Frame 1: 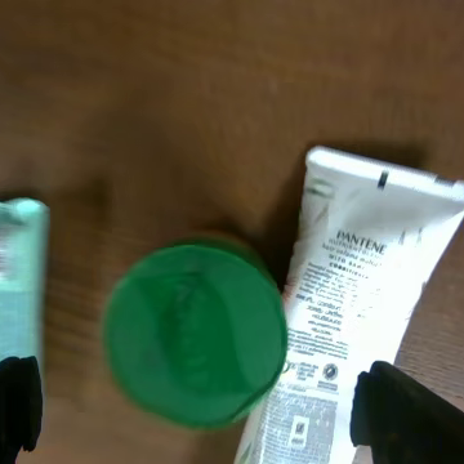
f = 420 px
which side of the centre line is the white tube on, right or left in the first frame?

right

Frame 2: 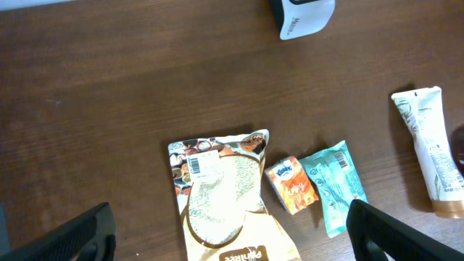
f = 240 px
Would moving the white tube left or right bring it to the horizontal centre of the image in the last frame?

left

